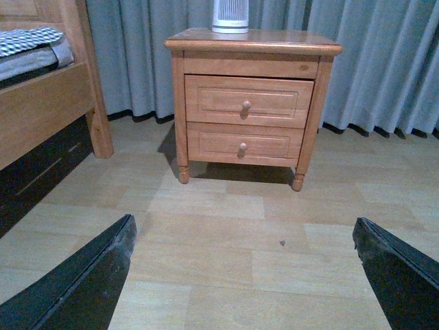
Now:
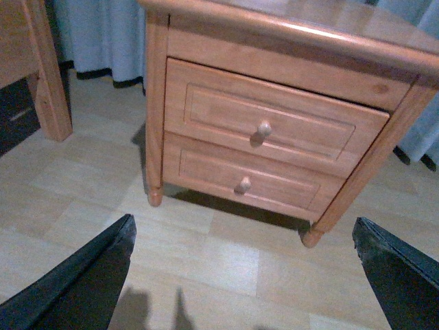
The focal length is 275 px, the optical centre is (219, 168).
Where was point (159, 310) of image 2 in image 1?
out of view
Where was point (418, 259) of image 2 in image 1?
on the gripper
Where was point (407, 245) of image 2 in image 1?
on the gripper
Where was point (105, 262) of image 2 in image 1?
on the gripper
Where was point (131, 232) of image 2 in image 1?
on the gripper
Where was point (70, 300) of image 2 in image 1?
on the gripper
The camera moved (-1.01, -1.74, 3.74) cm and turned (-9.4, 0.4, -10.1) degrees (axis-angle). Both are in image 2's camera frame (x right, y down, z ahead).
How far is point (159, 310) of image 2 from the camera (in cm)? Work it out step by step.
Same point in image 1: out of view, so can't triangulate
Depth by eye ≈ 52.5 cm
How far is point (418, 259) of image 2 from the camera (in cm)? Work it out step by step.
Same point in image 1: it moves with the camera, so can't triangulate
Depth by eye ≈ 7.6 cm
